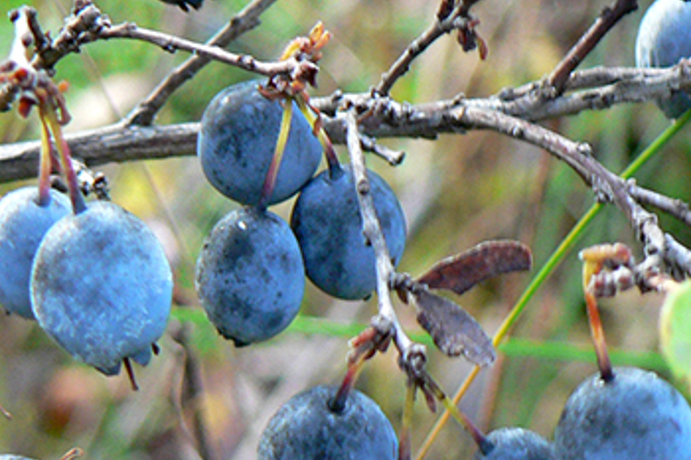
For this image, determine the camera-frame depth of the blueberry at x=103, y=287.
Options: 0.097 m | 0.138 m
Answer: 0.138 m
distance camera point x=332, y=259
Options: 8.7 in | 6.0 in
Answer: 6.0 in
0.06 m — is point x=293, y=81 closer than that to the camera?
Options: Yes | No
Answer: No
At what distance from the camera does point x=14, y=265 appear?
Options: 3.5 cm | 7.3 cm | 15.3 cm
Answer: 15.3 cm
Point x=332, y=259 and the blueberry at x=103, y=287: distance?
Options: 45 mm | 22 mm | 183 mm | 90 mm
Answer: 22 mm
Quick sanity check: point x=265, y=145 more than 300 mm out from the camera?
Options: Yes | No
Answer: No
